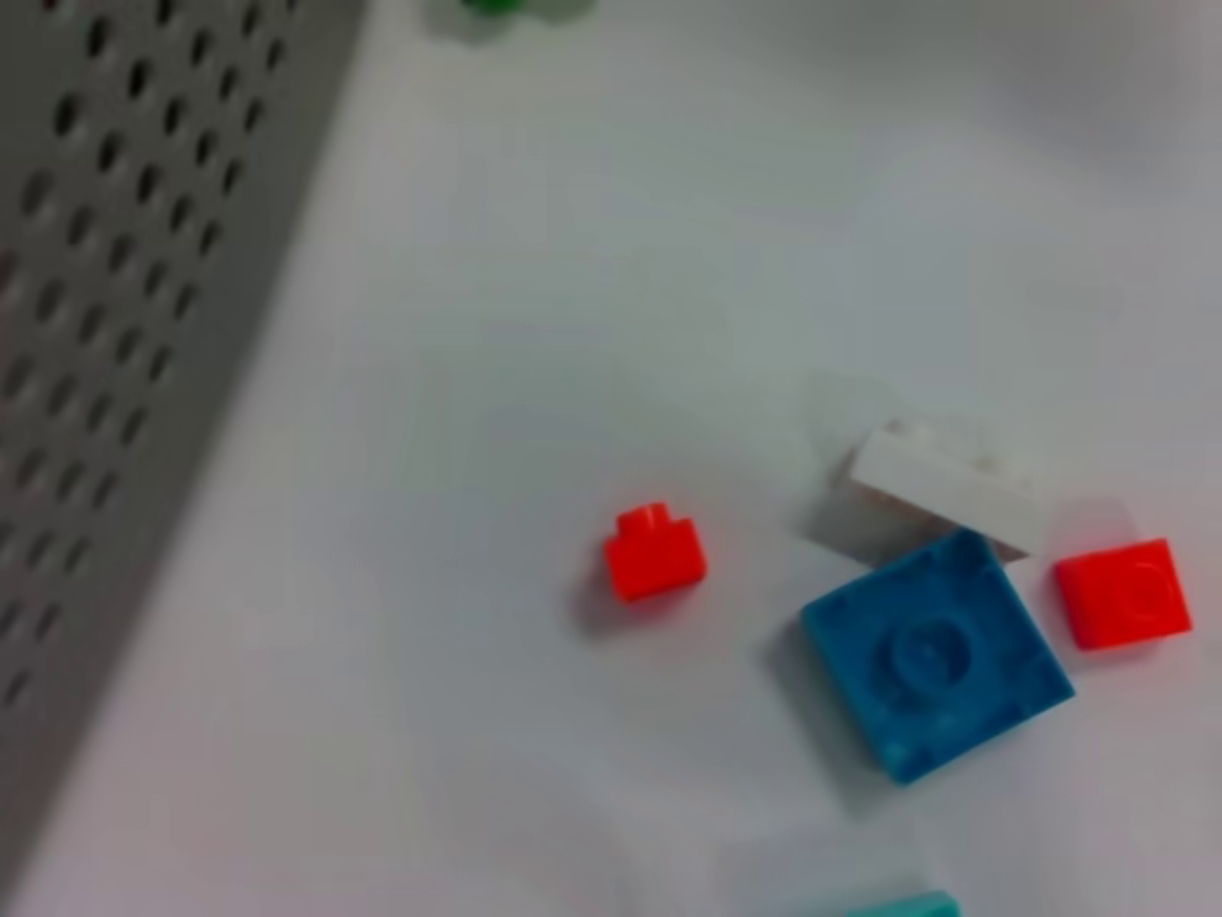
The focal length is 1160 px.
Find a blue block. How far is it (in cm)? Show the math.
Position in the image: (930, 644)
Edge pixels: (889, 566), (983, 741)
Span in pixels = sqrt((983 - 889)**2 + (741 - 566)**2) = 199 px
Real span ~ 3.1 cm
Depth = focal length * real span / span in pixels = 1160 * 3.1 / 199 = 18.1 cm
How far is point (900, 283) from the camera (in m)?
0.209
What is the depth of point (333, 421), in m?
0.212
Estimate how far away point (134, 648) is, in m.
0.205
